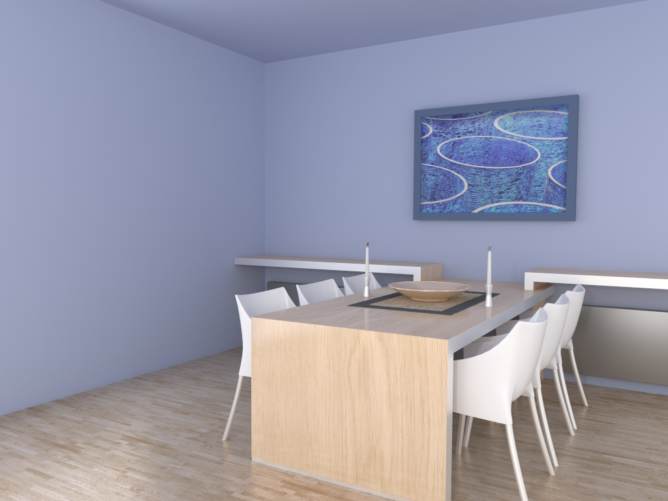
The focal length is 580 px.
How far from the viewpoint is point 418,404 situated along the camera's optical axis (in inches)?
94.3

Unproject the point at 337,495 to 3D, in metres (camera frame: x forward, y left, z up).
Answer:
(2.51, -0.02, -1.06)

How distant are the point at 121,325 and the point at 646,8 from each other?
430cm

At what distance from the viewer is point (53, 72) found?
12.2 ft

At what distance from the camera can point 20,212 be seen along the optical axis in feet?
11.7

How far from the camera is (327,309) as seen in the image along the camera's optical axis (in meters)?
3.07

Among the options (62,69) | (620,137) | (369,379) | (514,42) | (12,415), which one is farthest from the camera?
(514,42)

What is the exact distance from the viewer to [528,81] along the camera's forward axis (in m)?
4.36

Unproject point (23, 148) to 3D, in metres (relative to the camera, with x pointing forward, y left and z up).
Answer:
(3.56, 1.91, 0.63)

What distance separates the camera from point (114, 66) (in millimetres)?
4116

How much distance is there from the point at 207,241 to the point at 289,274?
3.06ft

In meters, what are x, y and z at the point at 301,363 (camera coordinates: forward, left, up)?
(2.69, 0.15, -0.53)

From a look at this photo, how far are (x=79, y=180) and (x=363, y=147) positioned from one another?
2345 mm

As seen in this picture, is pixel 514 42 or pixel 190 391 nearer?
pixel 190 391

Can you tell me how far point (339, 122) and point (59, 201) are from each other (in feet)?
8.12

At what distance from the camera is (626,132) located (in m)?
4.04

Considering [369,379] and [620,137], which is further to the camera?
[620,137]

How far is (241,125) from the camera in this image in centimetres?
533

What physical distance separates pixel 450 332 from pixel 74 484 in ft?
5.95

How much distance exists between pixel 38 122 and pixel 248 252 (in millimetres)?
2272

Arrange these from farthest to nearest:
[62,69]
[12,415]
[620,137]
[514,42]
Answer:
[514,42] → [620,137] → [62,69] → [12,415]

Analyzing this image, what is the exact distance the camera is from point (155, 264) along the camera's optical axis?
4.50 meters

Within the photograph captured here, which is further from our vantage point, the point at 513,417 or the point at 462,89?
the point at 462,89
